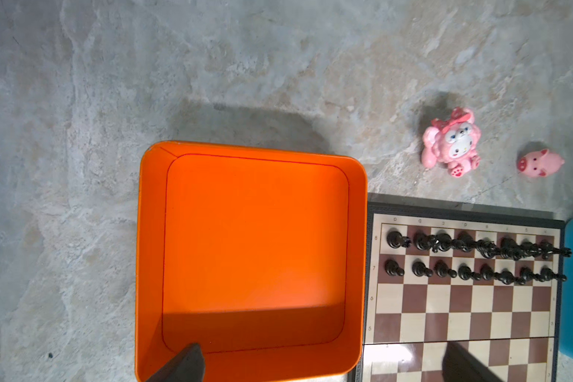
- Could you work out how far sideways the hand must move to line up with the board at 461,309? Use centimeters. A rough figure will do. Use signs: + is right.
= 17
- How far must I push the gripper forward so the fingertips line up with the board at 461,309? Use centimeters. A rough figure will do.
= 15
